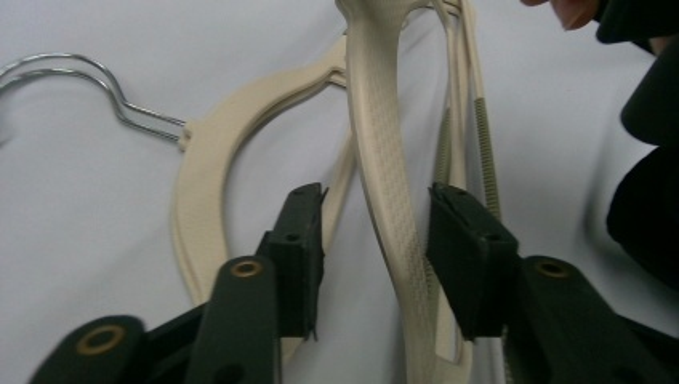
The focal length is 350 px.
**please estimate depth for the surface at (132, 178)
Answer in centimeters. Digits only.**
14.0

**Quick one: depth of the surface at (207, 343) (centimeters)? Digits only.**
5.2

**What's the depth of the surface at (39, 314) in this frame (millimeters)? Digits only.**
111

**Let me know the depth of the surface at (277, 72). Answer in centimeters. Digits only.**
18.8

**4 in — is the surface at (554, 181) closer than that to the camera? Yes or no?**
No.

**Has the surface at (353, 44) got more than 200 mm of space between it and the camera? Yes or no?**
No.

